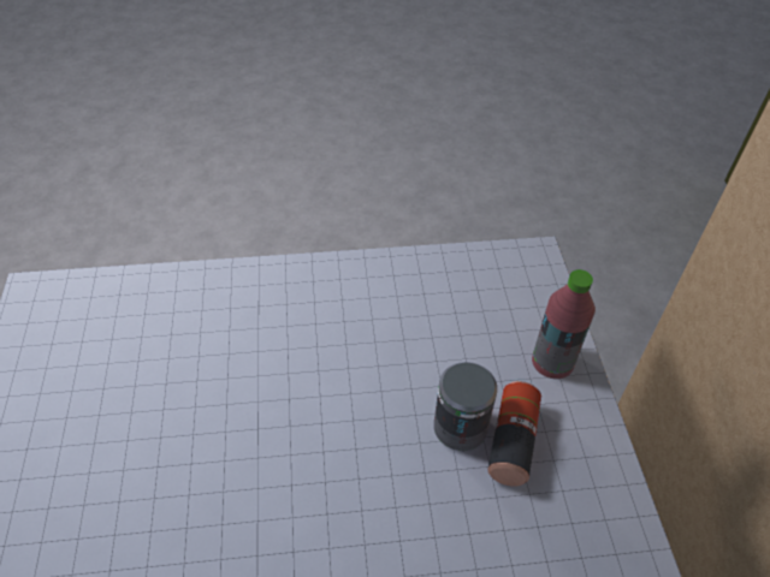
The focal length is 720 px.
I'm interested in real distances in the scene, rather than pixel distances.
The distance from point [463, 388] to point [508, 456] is 10.2cm.
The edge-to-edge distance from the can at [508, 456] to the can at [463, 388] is 0.9cm.
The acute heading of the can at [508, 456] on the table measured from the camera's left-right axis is 75°.
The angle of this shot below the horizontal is 49°.
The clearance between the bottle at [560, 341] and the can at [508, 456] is 5.2cm.
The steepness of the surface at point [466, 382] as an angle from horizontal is 0°.
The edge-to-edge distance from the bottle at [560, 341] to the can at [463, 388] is 11.6cm.
